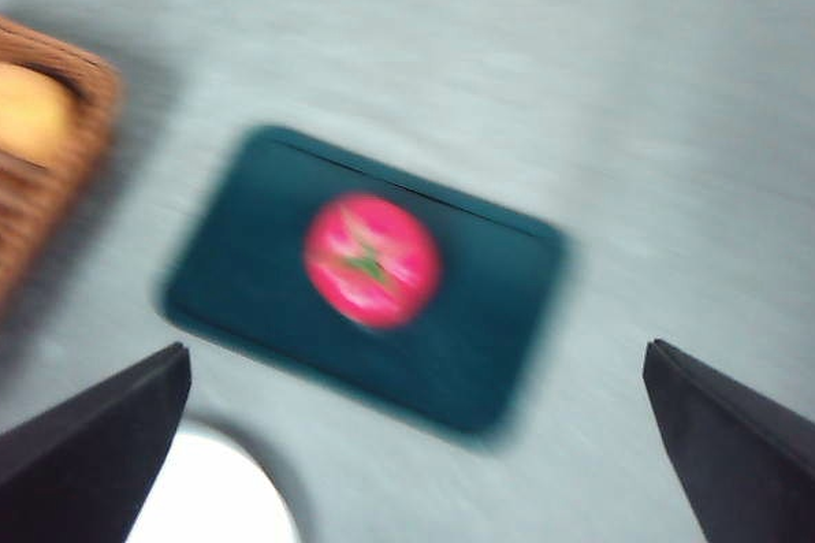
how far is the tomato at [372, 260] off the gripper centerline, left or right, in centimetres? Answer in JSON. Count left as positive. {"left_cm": 2.7}
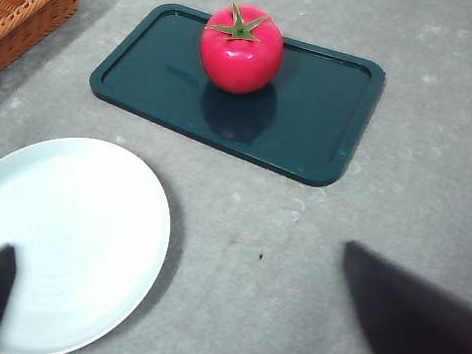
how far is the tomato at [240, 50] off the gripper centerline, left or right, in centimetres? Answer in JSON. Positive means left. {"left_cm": -5.4}
